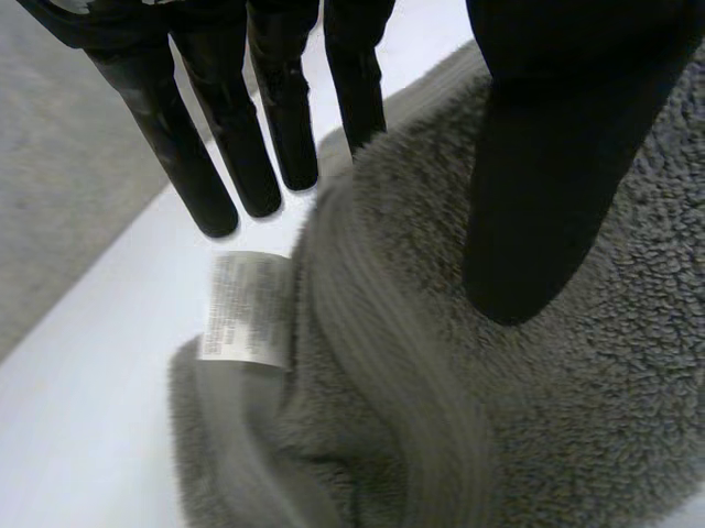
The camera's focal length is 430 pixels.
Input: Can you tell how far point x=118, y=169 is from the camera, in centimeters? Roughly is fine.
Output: 54cm
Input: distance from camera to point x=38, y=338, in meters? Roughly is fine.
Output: 0.49m
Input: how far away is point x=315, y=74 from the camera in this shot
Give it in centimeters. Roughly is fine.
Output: 52cm
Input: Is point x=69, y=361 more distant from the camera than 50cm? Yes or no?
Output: no
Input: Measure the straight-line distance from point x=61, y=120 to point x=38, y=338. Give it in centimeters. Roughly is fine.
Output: 25cm
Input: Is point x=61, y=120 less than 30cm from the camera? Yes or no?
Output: no
